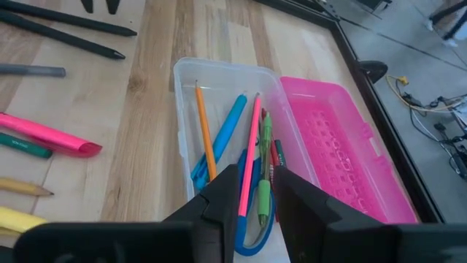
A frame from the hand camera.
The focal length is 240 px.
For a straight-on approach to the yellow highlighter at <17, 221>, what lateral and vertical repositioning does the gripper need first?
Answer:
Left: 0.155 m, then down: 0.055 m.
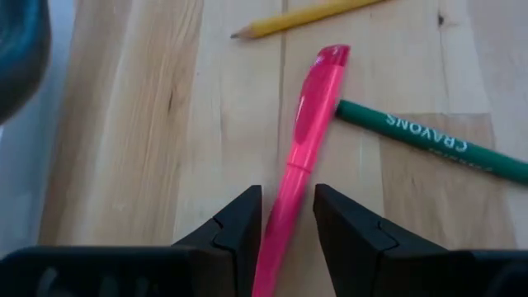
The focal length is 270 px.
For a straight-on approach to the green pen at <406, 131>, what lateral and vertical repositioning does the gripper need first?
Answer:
Right: 0.046 m, then up: 0.027 m.
